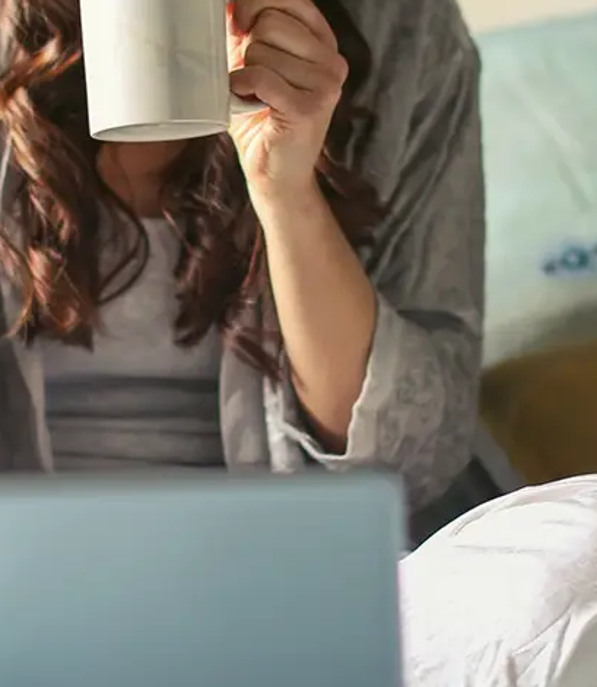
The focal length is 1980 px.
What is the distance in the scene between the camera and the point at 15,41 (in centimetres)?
153

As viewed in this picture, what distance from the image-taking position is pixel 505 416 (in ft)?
5.75

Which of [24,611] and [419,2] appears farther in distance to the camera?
[419,2]

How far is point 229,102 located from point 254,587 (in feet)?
1.81

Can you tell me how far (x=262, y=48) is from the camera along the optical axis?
1.28 m

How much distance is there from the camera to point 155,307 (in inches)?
60.8

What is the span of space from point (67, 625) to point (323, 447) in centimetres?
85

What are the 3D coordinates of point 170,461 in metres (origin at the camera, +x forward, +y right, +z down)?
(1.55, -0.10, 0.09)

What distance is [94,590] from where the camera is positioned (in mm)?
678

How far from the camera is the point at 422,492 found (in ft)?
5.10

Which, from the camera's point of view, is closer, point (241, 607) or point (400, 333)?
point (241, 607)

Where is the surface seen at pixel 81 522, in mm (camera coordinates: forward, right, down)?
(663, -72, 60)

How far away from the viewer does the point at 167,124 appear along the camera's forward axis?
3.74ft

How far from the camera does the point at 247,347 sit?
1.51 metres

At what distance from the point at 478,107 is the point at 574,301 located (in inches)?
11.3

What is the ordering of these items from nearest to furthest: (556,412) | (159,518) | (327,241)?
(159,518), (327,241), (556,412)

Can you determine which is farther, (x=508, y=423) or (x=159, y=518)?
(x=508, y=423)

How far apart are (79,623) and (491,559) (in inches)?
18.6

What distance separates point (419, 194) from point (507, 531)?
53 cm

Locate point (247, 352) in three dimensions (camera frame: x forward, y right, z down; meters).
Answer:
(1.51, -0.04, 0.01)

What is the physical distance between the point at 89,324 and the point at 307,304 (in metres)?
0.18

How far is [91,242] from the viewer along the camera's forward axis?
1.53 m

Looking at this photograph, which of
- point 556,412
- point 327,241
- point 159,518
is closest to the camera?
point 159,518
